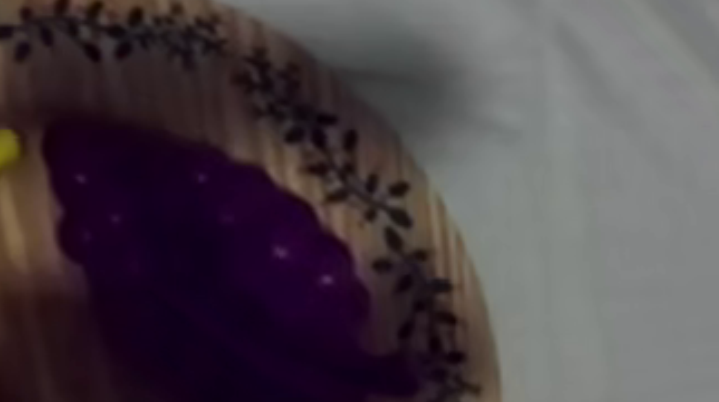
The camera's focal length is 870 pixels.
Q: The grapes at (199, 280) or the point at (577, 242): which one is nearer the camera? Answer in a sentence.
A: Comparing the grapes at (199, 280) with the point at (577, 242), the nearer to the camera is the grapes at (199, 280).
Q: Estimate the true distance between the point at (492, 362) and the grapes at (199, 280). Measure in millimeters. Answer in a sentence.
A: The vector from the point at (492, 362) to the grapes at (199, 280) has a length of 108 mm.
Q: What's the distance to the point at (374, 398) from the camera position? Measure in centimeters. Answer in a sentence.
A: In this image, the depth of the point at (374, 398) is roughly 27.1 cm.
